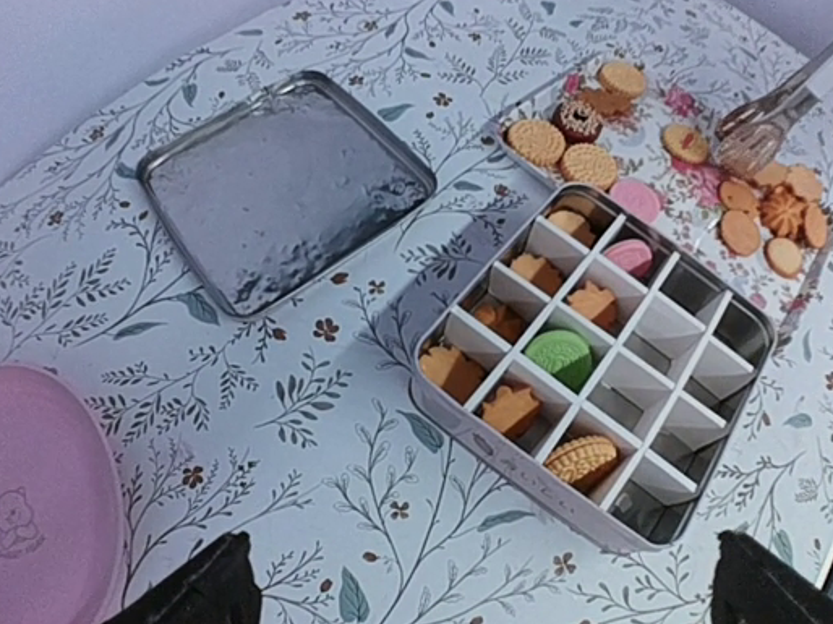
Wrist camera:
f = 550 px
Input: If the grey divided box near (x=666, y=393) were pushed to the left in the image, would it end up nearer the photo's centre?
[a] no [b] yes
Output: b
Input: In a mirror-image copy of this photo, is the green cookie near (x=561, y=352) to the right or left of the lid near (x=46, y=514)?
[a] right [b] left
Output: b
